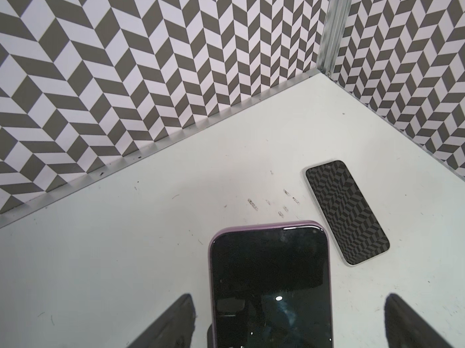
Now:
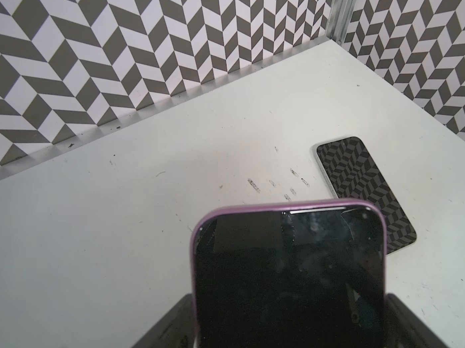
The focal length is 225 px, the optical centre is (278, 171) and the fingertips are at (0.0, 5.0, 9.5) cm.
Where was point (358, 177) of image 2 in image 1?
[341, 195]
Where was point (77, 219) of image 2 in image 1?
[109, 236]
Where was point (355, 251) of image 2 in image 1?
[317, 261]
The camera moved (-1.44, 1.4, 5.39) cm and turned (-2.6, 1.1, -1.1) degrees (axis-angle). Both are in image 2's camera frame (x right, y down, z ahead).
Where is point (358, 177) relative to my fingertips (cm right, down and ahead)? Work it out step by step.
In image 1: (341, 195)
Lens distortion: small
Without the rotation = (341, 195) rotated by (2.6, -1.1, 1.1) degrees = (336, 186)
Disparity in x = 336 - 358 = -22 px
Pixels from centre = 336 - 278 = 58 px
Depth = (focal length * move right - pixels from centre * move ahead) / disparity = (225 * (-1.44) - 58 * 5.39) / (-22) = (-324 - 312.62) / (-22) = -636.62 / (-22) = 28.9 cm
Right of the camera = (x - centre x) * depth / focal length = (358 - 278) * 28.9 / 225 = 10.3 cm
Down from the camera = (y - centre y) * depth / focal length = (177 - 171) * 28.9 / 225 = 0.8 cm
Offset = (right, down, depth) - fingertips = (10.3, 0.8, 28.9) - (0.0, 5.0, 9.5) = (10.3, -4.2, 19.4) cm
If I closed now, would that point be between the fingertips? no
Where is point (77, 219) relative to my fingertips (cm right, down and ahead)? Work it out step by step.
In image 1: (109, 236)
Lens distortion: small
Without the rotation = (109, 236) rotated by (2.6, -1.1, 1.1) degrees = (103, 223)
Disparity in x = 103 - 77 = 26 px
Pixels from centre = 103 - 278 = -175 px
Depth = (focal length * move right - pixels from centre * move ahead) / disparity = (225 * (-1.44) - (-175) * 5.39) / 26 = (-324 - (-943.25)) / 26 = 619.25 / 26 = 23.8 cm
Right of the camera: about -21.6 cm
Down from the camera: about 4.7 cm
Offset = (right, down, depth) - fingertips = (-21.6, 4.7, 23.8) - (0.0, 5.0, 9.5) = (-21.6, -0.3, 14.3) cm
If I closed now, would that point be between the fingertips? no
